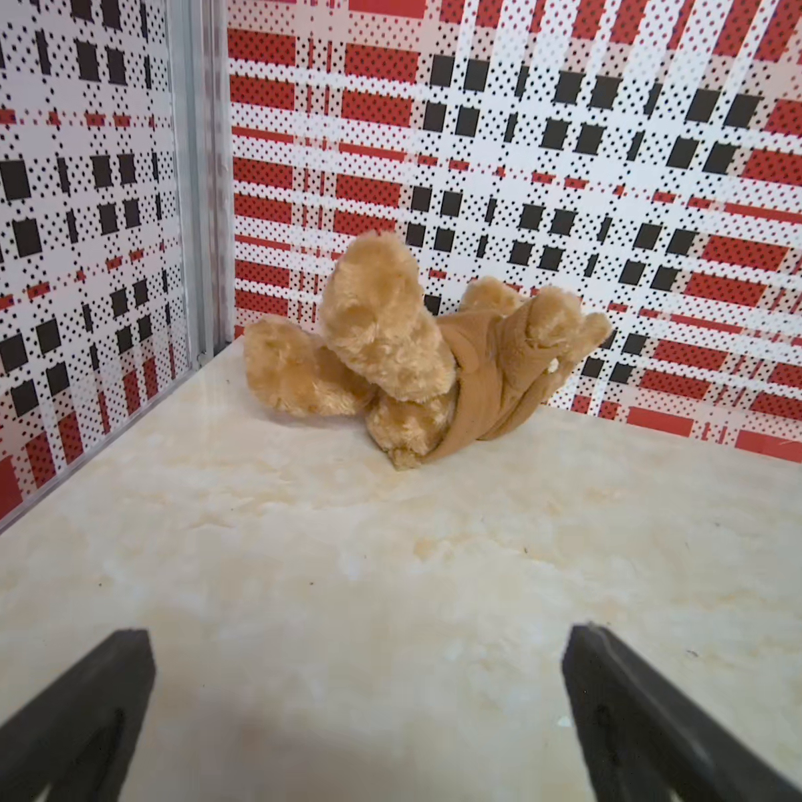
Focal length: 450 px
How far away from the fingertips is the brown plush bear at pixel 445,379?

23.2 centimeters

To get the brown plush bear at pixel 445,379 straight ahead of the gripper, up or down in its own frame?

down

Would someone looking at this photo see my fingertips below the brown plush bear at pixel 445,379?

yes

